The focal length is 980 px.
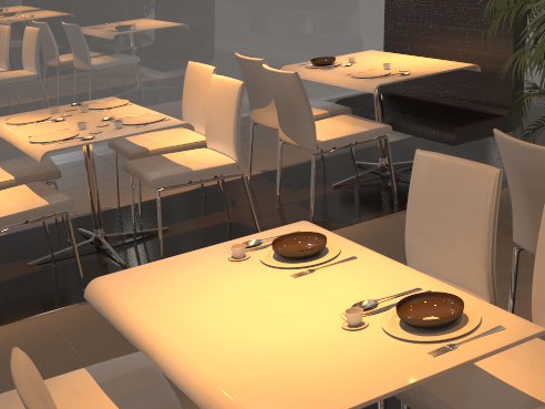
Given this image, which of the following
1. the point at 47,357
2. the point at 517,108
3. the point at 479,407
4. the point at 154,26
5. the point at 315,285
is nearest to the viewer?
the point at 479,407

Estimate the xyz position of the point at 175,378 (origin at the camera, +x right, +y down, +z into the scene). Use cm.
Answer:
(-22, 40, 239)

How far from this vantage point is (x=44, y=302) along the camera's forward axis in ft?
16.1

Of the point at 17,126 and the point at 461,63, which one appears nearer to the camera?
the point at 17,126

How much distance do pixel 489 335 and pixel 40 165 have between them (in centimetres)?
376

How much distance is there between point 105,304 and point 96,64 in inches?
201

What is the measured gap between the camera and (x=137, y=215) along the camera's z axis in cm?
610

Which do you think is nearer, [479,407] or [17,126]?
[479,407]

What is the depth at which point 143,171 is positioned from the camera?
5220 mm

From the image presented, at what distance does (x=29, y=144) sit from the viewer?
16.3 ft

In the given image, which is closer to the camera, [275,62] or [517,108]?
[517,108]

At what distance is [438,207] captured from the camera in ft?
11.0

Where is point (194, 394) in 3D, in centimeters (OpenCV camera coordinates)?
(-17, 42, 230)

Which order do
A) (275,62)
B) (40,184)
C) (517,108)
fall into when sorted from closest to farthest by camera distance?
(40,184)
(517,108)
(275,62)

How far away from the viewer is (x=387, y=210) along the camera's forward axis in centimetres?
566

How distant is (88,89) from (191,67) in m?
1.85

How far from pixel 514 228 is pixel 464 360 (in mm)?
1626

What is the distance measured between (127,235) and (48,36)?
2.48 metres

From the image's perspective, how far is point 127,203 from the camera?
6.40 m

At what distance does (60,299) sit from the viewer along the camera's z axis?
193 inches

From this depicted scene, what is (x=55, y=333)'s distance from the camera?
4528mm

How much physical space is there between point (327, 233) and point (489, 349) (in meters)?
0.98

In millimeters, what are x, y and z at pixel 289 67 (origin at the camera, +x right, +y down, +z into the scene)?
(111, -907, 6452)
